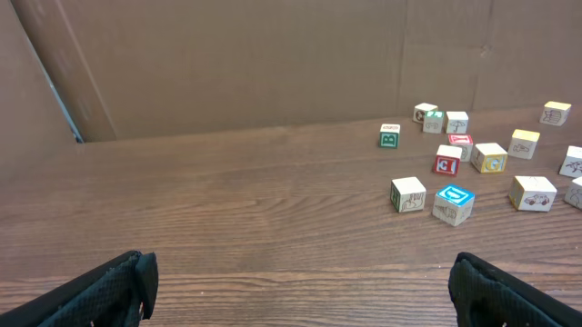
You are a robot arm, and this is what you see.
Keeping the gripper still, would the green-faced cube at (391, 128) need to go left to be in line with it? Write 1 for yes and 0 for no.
1
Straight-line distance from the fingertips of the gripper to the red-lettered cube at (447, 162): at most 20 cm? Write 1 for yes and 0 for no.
0
